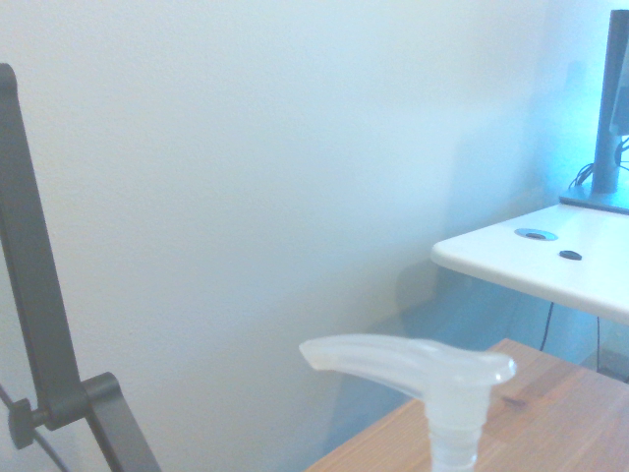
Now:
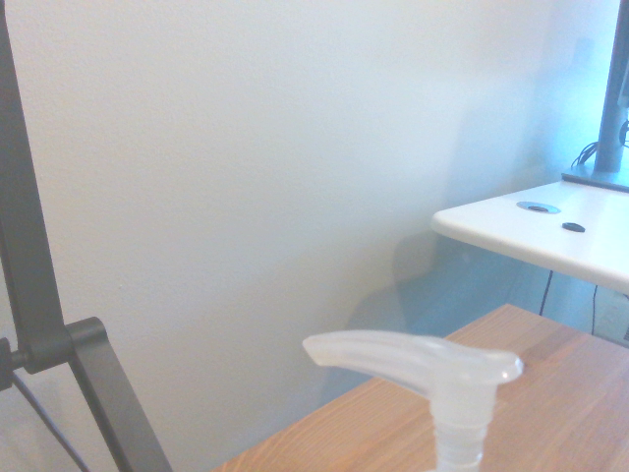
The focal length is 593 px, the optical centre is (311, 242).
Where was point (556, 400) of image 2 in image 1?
[554, 440]
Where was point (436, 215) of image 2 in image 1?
[435, 247]
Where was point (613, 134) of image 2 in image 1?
[609, 155]
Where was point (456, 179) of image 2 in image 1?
[455, 207]
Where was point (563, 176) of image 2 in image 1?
[561, 199]
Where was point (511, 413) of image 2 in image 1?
[510, 455]
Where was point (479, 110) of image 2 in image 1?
[474, 140]
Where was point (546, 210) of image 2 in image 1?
[544, 237]
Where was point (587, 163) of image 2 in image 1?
[584, 184]
